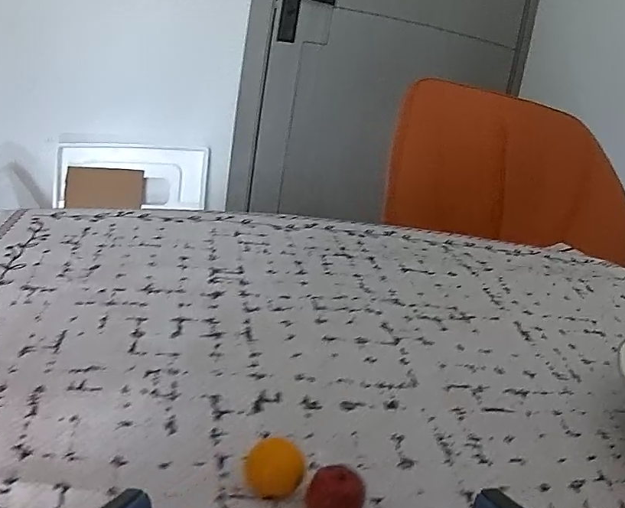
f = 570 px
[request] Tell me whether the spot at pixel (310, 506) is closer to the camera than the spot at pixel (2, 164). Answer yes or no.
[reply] Yes.
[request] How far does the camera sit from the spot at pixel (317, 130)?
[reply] Looks like 5.7 feet.
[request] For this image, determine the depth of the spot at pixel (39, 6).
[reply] I'd estimate 4.7 feet.
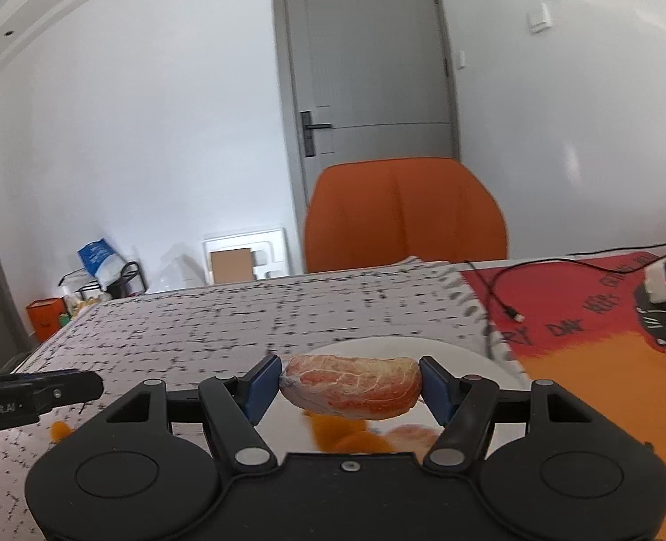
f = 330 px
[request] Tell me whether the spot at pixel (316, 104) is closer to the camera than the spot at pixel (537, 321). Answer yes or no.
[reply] No.
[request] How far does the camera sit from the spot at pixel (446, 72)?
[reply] Looks like 4.7 feet.
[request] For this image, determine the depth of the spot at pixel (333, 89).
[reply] I'd estimate 4.8 feet.
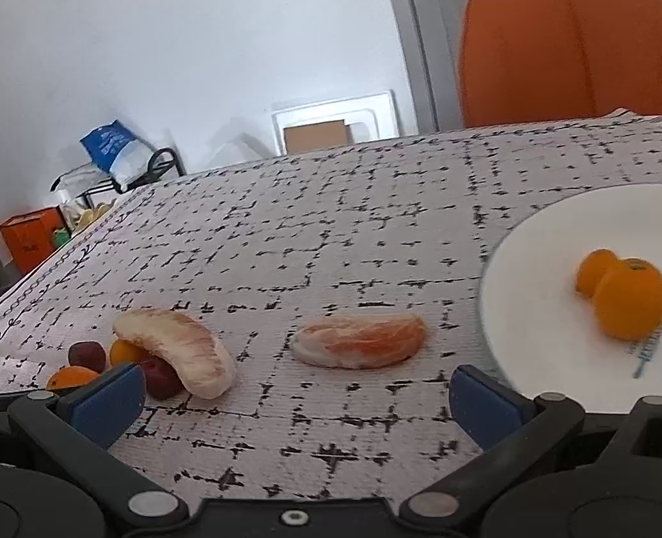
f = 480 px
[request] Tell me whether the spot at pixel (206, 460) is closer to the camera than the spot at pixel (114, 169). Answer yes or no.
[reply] Yes.
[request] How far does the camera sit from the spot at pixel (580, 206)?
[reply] Looks like 0.8 feet.
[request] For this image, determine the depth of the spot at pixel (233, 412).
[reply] I'd estimate 0.7 feet.
